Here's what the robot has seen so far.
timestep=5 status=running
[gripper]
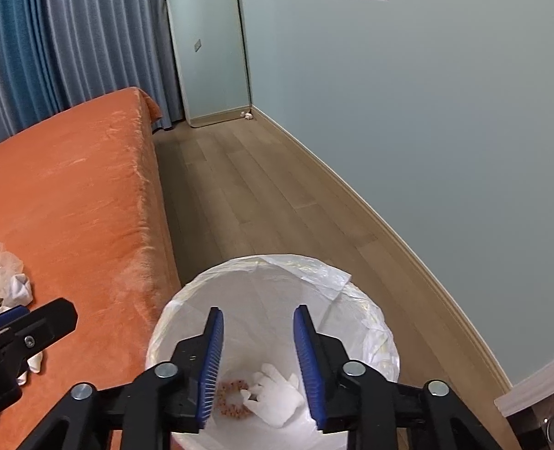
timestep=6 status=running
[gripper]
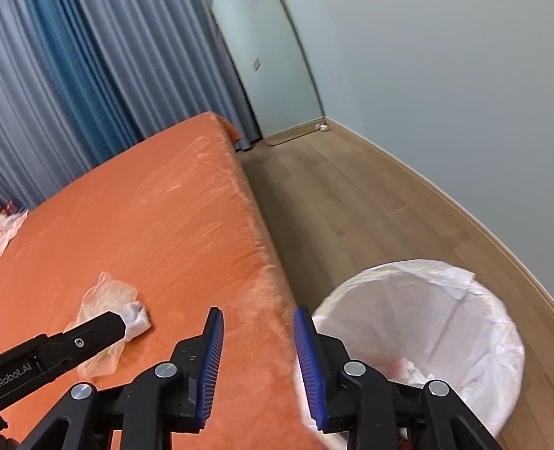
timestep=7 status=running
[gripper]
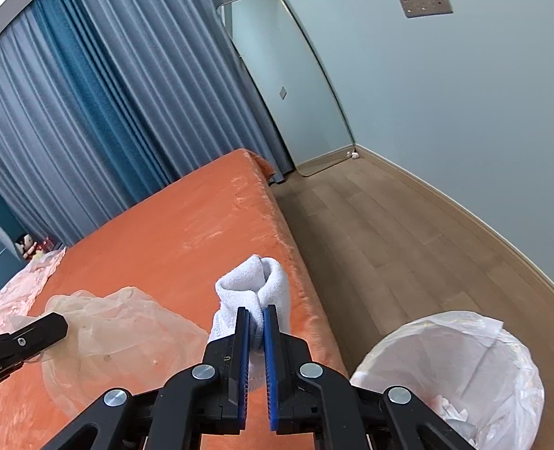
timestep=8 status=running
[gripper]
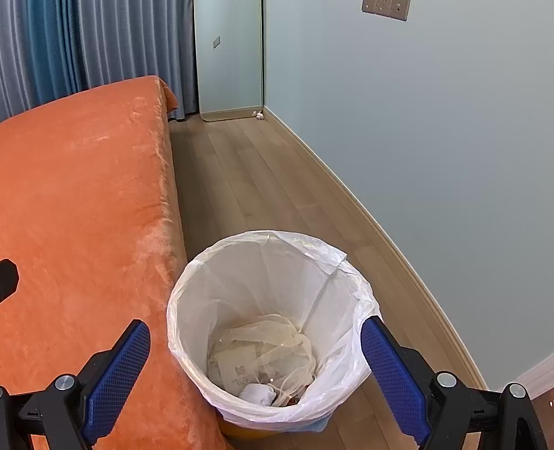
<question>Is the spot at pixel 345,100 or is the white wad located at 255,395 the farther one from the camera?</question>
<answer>spot at pixel 345,100</answer>
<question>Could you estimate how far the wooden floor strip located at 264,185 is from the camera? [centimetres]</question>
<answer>139.8</answer>
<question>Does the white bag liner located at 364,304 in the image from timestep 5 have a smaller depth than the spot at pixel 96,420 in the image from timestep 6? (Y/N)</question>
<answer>N.</answer>
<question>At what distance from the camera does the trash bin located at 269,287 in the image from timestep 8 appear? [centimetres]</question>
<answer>45.7</answer>
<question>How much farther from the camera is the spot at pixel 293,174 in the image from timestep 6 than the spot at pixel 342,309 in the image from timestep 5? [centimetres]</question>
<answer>129.9</answer>
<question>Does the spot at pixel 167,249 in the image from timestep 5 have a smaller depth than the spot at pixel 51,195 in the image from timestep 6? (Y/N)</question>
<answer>Y.</answer>
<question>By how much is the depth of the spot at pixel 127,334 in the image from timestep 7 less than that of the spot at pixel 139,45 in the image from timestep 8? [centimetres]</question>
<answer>133.3</answer>
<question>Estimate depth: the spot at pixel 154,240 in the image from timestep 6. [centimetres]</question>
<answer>58.7</answer>
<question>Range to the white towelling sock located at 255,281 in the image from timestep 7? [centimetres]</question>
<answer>13.6</answer>
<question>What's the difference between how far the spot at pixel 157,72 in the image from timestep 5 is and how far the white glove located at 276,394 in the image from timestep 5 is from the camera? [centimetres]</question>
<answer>118.3</answer>
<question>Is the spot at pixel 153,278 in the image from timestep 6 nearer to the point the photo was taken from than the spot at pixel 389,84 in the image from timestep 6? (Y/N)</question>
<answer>Y.</answer>
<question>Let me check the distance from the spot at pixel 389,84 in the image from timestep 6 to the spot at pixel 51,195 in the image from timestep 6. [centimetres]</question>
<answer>246.5</answer>
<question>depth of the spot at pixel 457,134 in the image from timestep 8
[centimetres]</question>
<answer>69.7</answer>
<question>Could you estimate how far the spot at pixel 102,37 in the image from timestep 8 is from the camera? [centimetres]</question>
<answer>131.1</answer>
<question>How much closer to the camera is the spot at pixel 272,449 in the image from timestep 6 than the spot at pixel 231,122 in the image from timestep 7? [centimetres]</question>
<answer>166.3</answer>
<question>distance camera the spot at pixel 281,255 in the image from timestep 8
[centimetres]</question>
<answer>41.7</answer>
